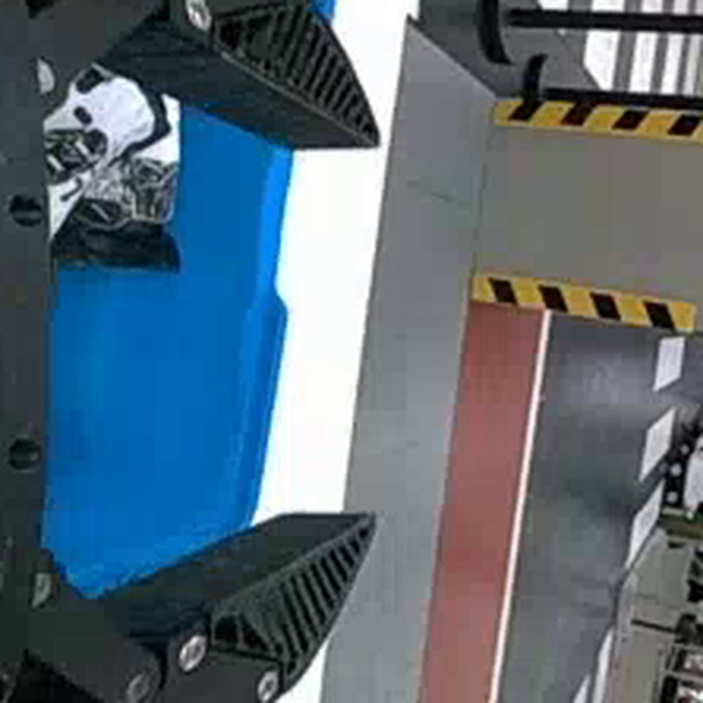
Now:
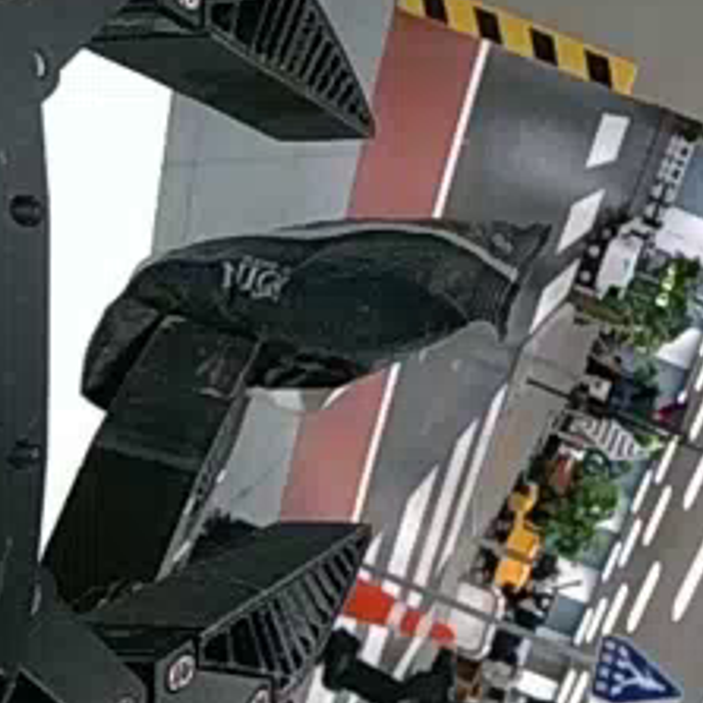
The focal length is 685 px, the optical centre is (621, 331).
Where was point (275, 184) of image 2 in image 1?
[380, 478]
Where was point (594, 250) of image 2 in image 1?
[675, 469]
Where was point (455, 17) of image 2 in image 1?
[522, 297]
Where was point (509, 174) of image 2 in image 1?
[585, 414]
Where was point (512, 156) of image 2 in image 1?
[586, 396]
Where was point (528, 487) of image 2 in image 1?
out of view
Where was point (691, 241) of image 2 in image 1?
out of view
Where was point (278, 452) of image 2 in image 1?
out of view
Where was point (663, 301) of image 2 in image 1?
out of view
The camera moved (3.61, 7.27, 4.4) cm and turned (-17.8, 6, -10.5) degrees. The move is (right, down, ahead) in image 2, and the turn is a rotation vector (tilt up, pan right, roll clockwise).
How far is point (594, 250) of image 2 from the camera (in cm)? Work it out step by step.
In image 1: (675, 469)
Lens distortion: small
Corrected for the turn = (675, 469) rotated by (17.8, -6, 10.5) degrees = (597, 256)
Shift in y = 256 - 250 = 6 px, too small to triangulate
Depth ≈ 948.7 cm
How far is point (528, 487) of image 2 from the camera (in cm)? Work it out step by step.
In image 1: out of view, so can't triangulate
Depth ≈ 1095.9 cm
